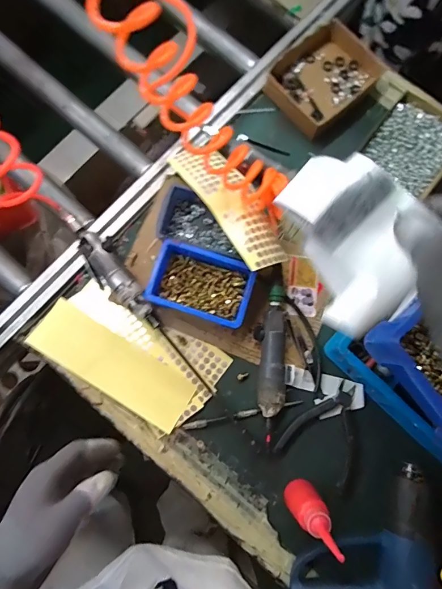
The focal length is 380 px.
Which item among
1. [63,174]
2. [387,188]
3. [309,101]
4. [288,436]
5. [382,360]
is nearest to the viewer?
[387,188]

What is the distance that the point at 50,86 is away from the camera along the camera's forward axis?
27.97 inches

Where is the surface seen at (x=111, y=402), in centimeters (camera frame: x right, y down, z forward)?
(-16.7, 16.6, 57.9)

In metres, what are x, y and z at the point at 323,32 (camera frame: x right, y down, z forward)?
(0.185, -0.473, 0.684)

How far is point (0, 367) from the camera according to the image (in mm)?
660

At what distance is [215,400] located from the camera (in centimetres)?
58.3

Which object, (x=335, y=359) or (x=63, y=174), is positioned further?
(x=63, y=174)

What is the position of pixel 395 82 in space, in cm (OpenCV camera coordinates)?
(31.7, -38.6, 69.0)

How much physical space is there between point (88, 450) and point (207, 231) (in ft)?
1.216

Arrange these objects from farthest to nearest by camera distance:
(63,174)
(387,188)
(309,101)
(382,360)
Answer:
(63,174) > (309,101) > (382,360) > (387,188)

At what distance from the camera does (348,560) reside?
53.2cm

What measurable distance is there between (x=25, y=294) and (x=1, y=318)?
2.07 inches

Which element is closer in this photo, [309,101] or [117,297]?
[117,297]

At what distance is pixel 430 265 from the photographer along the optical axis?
10.49 inches

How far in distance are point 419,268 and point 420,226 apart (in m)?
0.033

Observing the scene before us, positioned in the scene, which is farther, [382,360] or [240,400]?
[240,400]

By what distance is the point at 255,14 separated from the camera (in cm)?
103.2

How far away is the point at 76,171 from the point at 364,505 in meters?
0.893

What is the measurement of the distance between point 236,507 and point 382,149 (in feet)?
2.046

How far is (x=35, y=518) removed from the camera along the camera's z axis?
13.21 inches

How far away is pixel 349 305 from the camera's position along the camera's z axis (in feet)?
0.950

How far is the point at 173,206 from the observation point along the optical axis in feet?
2.005

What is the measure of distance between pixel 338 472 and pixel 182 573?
0.846ft
